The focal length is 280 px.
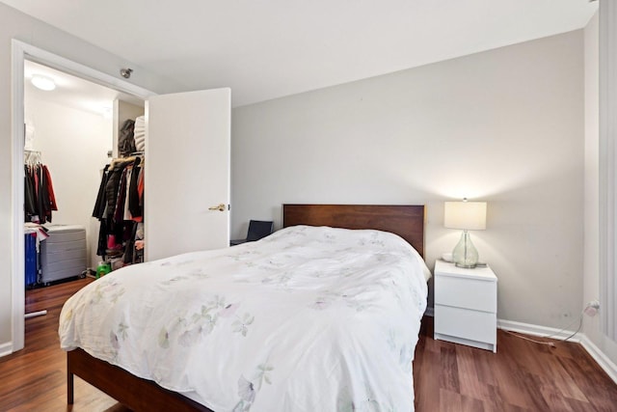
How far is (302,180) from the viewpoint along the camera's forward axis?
313 centimetres

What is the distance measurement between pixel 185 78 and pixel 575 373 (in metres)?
3.85

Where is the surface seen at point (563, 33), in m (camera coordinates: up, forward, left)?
(1.29, 2.08, -1.91)

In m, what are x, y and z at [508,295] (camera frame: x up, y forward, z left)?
(-0.73, 2.25, -1.62)

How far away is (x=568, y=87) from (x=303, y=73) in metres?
2.13

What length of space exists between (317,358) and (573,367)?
1953 mm

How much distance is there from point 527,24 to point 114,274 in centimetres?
305

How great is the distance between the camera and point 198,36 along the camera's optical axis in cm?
213

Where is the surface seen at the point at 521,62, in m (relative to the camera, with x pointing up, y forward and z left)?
(1.14, 2.21, -1.69)

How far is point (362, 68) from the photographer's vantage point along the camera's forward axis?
2605 millimetres

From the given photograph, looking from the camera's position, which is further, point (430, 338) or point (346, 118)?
point (346, 118)

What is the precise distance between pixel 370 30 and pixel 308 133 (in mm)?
1256

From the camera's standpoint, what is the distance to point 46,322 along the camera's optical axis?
2305 mm

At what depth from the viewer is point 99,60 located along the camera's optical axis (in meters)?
2.29

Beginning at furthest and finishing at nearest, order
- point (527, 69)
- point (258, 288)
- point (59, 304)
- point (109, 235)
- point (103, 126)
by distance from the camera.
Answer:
1. point (103, 126)
2. point (109, 235)
3. point (59, 304)
4. point (527, 69)
5. point (258, 288)

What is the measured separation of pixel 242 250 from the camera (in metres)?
1.97

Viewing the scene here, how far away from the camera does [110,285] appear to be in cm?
126

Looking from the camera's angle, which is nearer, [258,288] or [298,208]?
[258,288]

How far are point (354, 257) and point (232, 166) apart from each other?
7.83 feet

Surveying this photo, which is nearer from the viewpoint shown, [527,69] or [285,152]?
[527,69]

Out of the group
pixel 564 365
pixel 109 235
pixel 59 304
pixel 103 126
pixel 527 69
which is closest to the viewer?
pixel 564 365

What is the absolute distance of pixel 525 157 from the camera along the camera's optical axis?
2.20 metres

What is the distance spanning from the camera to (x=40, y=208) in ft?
10.2
